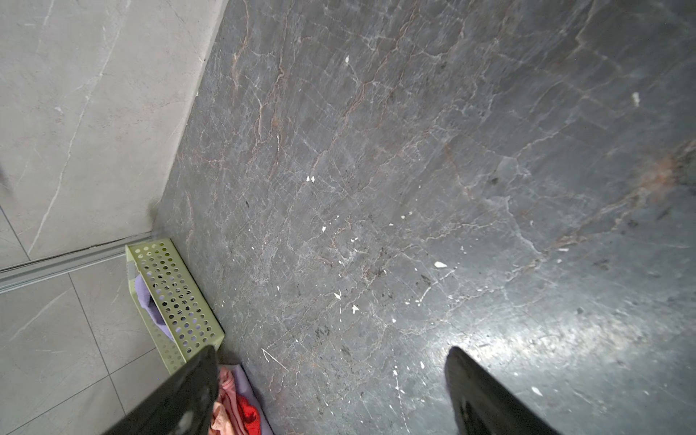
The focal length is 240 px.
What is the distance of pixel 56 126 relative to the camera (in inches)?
12.88

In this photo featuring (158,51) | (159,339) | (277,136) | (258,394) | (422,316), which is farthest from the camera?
(159,339)

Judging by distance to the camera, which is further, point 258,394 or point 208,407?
point 258,394

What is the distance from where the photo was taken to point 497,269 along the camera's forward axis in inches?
6.81

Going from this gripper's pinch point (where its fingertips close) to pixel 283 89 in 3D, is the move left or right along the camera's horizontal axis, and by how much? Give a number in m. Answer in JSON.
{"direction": "left", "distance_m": 0.050}

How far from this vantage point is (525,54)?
139mm

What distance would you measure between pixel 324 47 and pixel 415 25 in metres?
0.081

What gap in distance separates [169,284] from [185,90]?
368mm

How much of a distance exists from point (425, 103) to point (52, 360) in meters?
0.873

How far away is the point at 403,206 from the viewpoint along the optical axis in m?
0.205

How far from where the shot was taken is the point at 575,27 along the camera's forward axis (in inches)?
4.93

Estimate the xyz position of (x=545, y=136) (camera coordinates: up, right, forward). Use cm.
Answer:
(4.4, 12.4, 14.2)

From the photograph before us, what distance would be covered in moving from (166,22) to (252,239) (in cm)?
27.1

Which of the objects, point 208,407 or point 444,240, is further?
point 444,240

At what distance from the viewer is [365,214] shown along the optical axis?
230 mm

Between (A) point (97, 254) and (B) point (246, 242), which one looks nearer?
(B) point (246, 242)

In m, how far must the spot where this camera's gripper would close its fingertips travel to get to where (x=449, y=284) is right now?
0.141

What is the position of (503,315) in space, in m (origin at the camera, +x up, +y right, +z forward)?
(-0.067, 0.126, 0.178)

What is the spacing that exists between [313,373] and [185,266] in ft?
1.278

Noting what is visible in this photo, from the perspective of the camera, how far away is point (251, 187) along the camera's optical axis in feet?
1.086

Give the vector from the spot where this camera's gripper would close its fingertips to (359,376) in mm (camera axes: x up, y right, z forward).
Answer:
(-126, 34, 196)

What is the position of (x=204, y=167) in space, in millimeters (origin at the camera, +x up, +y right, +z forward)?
(77, -206, 396)

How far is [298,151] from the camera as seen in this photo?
263 mm

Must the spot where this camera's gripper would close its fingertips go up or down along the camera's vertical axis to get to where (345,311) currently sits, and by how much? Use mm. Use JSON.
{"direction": "down", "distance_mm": 50}

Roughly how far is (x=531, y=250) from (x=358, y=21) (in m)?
0.200

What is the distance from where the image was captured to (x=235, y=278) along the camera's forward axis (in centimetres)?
42.7

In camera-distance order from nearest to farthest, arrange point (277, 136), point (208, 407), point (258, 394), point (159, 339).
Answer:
point (208, 407) < point (277, 136) < point (258, 394) < point (159, 339)
